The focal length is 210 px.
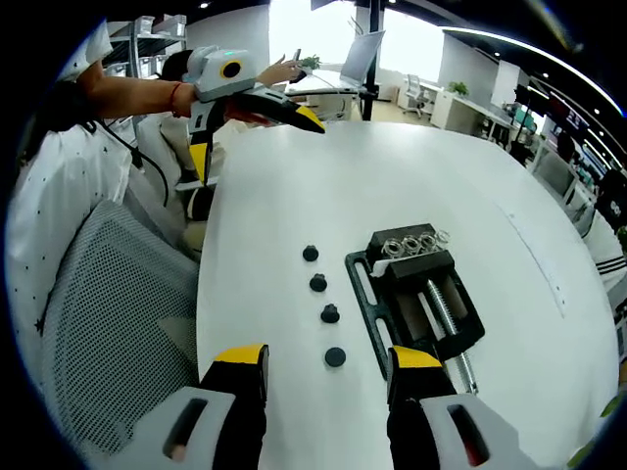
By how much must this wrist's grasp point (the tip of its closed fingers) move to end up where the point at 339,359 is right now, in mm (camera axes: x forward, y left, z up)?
(43, -11, -38)

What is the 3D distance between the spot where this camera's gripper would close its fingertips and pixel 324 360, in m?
0.070

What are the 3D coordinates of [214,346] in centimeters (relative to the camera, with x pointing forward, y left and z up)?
(18.0, 11.4, -10.2)

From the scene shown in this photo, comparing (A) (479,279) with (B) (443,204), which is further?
(B) (443,204)

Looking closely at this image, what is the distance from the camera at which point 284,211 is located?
0.988ft

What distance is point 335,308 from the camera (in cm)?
20.5

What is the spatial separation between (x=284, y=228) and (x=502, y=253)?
36.6 cm

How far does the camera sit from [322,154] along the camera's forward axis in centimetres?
41.6

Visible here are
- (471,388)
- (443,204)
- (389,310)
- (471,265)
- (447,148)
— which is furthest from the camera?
(447,148)

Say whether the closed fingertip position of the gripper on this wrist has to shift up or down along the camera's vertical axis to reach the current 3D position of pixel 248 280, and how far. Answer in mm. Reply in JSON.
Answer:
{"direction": "up", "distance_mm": 25}

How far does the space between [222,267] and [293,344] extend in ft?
0.425

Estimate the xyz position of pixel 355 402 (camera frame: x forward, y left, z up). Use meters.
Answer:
(0.153, -0.030, -0.142)

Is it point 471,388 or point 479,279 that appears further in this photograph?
point 479,279

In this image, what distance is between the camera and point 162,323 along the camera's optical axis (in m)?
0.176

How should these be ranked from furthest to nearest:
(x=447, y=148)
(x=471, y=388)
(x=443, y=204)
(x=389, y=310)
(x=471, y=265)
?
(x=447, y=148)
(x=443, y=204)
(x=471, y=265)
(x=389, y=310)
(x=471, y=388)

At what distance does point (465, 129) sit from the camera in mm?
2696

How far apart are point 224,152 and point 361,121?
0.566m

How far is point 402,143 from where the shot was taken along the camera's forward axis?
0.484 m

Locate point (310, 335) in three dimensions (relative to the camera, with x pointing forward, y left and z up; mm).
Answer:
(195, 12, -86)

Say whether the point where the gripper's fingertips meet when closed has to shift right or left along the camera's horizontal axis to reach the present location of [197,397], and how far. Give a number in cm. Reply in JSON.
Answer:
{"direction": "left", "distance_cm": 4.9}

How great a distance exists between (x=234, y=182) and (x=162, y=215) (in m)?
0.149

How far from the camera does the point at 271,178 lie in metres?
0.355

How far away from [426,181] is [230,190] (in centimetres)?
37.8

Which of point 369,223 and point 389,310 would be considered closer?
point 389,310

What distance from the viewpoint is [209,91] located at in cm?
16.4

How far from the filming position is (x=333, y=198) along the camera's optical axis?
0.321m

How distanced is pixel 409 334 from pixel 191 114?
0.342 meters
